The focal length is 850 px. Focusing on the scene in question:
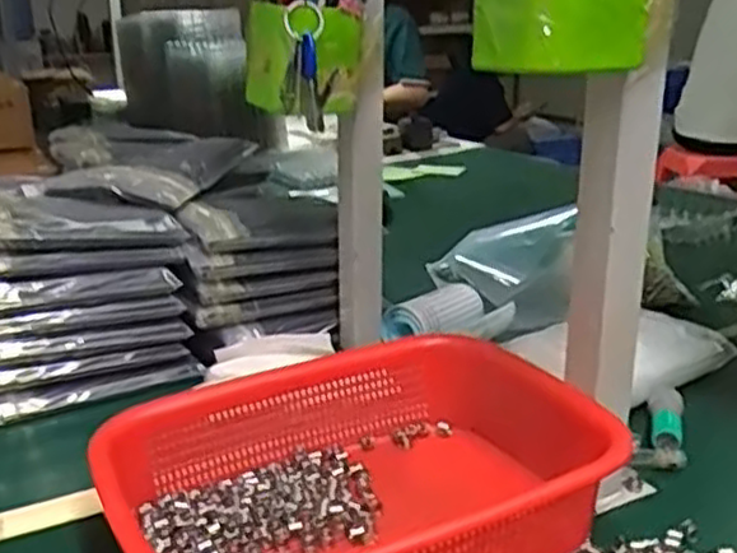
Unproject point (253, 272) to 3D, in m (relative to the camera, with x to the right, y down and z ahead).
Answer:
(-0.105, -0.004, 0.771)

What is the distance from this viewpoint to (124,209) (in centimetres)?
76.6

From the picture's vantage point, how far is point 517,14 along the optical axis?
43.4 cm

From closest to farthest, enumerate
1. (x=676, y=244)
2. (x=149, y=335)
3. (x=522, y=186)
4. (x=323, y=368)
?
(x=323, y=368), (x=149, y=335), (x=676, y=244), (x=522, y=186)

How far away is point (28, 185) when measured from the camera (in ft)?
2.667

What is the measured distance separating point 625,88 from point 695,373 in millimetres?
351

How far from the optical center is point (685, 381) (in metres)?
0.730

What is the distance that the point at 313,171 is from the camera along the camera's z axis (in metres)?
1.701

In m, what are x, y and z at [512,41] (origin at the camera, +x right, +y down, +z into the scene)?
(0.072, -0.118, 0.439)

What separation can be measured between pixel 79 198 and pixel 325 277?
9.66 inches

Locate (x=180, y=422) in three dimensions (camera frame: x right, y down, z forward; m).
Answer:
(-0.123, 0.095, 0.547)

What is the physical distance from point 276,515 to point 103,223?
342mm

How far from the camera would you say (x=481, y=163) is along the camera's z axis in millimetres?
1789

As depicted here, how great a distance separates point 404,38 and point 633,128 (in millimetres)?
2280

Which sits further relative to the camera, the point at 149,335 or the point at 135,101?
the point at 135,101

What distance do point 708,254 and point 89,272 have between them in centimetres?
84.8

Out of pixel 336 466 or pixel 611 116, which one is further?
pixel 336 466

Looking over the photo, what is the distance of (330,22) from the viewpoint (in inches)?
26.40

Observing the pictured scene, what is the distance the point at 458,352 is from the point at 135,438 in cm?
23.1

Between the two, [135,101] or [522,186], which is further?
[135,101]

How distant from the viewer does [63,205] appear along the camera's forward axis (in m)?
0.774

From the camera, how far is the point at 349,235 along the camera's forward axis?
0.793 meters

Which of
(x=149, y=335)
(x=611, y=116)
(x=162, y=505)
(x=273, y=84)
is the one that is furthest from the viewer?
(x=149, y=335)
